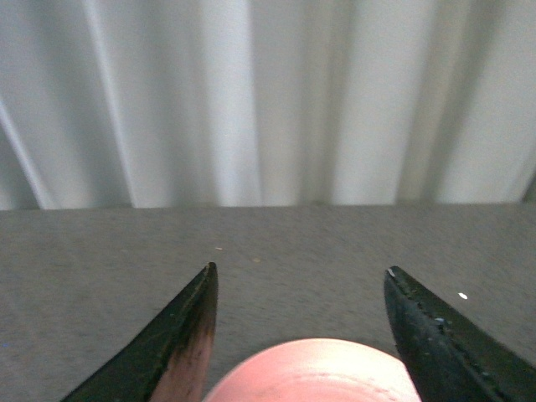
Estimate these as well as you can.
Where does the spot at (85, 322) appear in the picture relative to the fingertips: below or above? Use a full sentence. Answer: In the picture, the spot at (85, 322) is below the fingertips.
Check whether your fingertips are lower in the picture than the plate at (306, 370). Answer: No.
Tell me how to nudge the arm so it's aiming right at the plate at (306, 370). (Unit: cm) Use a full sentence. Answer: Depth aside, aligning with the plate at (306, 370) needs a move of 2.6 cm to the right and 20.7 cm down.
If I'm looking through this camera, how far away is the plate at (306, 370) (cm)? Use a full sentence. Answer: Measured from the camera, the plate at (306, 370) is 29.7 cm away.
